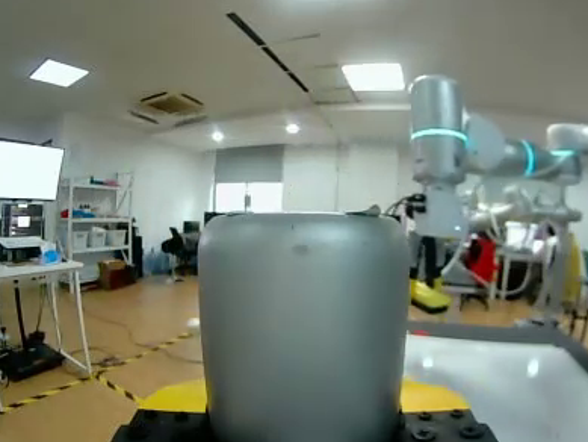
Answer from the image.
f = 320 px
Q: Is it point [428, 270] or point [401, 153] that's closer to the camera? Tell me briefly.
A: Checking point [428, 270] against point [401, 153], the one with less depth is point [428, 270].
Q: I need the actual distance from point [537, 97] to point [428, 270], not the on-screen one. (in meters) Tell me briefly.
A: The 3D distance between point [537, 97] and point [428, 270] comes to 3.65 m.
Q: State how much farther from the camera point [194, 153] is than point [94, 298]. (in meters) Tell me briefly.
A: Measured from the camera, point [194, 153] sits behind point [94, 298] by 2.52 m.
